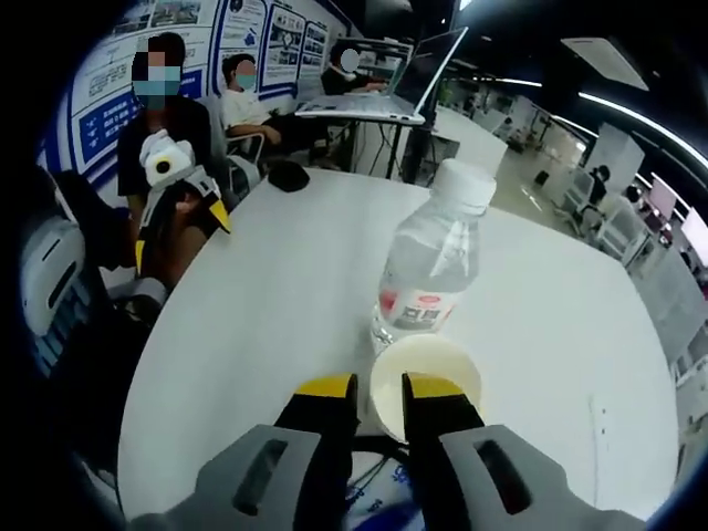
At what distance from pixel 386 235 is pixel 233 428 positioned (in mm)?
341

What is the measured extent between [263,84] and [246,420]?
2.594m

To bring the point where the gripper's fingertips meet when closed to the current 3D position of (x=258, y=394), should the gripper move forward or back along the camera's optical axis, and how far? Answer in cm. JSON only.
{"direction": "forward", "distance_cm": 5.7}

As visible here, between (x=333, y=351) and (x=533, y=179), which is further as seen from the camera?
(x=533, y=179)

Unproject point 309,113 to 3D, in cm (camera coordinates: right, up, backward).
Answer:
(-15.3, 36.9, -43.9)

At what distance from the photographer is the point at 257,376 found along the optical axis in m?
0.197

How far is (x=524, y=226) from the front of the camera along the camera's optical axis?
517 millimetres

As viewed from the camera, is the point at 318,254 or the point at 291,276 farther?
the point at 318,254

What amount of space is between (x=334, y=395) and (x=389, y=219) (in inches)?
14.23

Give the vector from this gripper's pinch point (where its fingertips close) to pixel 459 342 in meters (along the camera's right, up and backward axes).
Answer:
(0.091, -0.030, -0.135)

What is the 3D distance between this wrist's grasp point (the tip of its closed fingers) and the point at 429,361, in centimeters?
7.8

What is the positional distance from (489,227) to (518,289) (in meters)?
0.176

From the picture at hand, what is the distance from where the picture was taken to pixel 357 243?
1.158ft

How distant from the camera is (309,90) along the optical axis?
245.8 centimetres

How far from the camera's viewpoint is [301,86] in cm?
232.0

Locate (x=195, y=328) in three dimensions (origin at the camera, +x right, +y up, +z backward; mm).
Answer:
(-214, -67, -213)

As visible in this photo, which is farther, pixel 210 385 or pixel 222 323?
pixel 222 323

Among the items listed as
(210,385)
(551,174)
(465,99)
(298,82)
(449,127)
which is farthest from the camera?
(465,99)

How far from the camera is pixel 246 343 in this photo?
219 millimetres

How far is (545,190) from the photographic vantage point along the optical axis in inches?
120.63

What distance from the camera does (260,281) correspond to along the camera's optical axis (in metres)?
0.277

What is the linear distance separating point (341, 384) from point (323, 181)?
0.468 meters

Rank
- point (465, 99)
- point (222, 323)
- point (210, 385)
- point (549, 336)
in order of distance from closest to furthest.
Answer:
1. point (210, 385)
2. point (222, 323)
3. point (549, 336)
4. point (465, 99)

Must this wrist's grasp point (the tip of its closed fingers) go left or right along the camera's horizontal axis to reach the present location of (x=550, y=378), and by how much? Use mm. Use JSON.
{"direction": "right", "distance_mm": 234}

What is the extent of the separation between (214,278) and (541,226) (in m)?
0.773

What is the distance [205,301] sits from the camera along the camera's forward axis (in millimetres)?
240

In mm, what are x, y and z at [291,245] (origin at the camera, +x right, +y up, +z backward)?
(-124, 40, -331)
